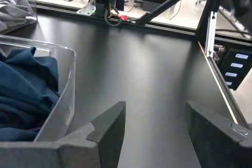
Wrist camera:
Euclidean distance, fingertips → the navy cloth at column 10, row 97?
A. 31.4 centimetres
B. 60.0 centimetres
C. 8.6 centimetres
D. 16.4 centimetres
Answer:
D. 16.4 centimetres
